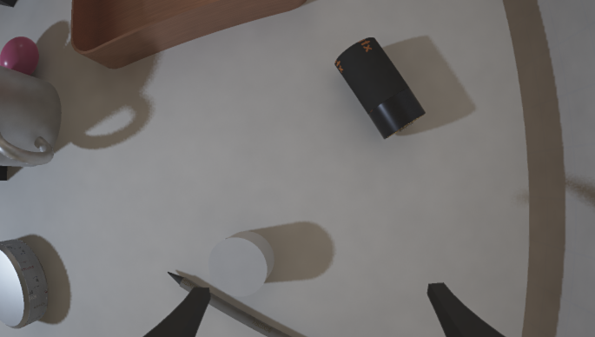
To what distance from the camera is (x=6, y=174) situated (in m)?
0.267

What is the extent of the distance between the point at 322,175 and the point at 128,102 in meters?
0.167

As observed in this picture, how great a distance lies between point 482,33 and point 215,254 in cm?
25.5

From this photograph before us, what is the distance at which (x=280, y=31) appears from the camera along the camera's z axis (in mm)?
244

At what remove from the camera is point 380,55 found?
0.206 m

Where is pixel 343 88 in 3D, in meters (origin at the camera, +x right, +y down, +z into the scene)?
(0.032, -0.057, 0.238)

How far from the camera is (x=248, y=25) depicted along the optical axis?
9.72 inches

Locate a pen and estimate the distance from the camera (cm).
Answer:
[254, 321], 23.1 cm

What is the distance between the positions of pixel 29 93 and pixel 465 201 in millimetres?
354

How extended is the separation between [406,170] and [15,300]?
355mm

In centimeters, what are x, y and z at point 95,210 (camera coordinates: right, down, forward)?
(-17.1, 3.4, 25.4)

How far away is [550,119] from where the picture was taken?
27.2 cm

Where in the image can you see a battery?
[379, 87]

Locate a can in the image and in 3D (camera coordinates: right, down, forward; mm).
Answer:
(14, 283), at (-258, 99, 225)

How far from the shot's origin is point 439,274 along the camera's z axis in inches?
8.90

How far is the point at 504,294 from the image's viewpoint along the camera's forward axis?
22.0 cm

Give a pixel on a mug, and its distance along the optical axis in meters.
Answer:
[3, 115], 0.193 meters

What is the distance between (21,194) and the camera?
265 mm

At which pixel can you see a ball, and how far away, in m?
[20,55], 0.234 m
